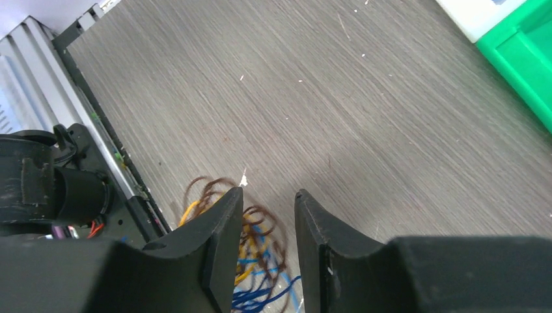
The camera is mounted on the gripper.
Q1. What's the camera's distance to the spot at x=240, y=287?
a: 11.6 centimeters b: 18.3 centimeters c: 28.9 centimeters
A1. c

Q2. Check: the spot at x=295, y=14 nearer than 20 centimeters to camera?
a: No b: Yes
A2. a

Q3. How far away from the viewer does the spot at x=230, y=172 sit?
a: 7.0 centimeters b: 31.4 centimeters c: 14.8 centimeters d: 3.3 centimeters
A3. b

Q4. Could you check if the spot at x=253, y=120 is closer to the camera than 14 centimeters?
a: No b: Yes
A4. a

